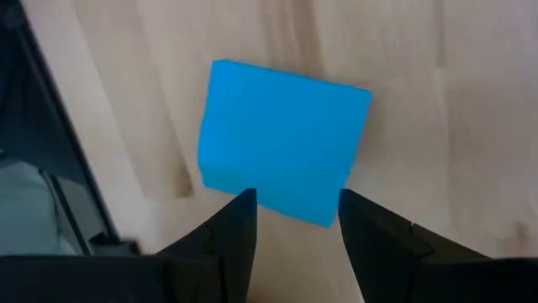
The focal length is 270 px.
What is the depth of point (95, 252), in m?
0.233
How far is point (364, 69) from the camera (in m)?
0.119
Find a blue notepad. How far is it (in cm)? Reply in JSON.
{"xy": [284, 118], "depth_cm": 12.7}
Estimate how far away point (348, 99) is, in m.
0.118
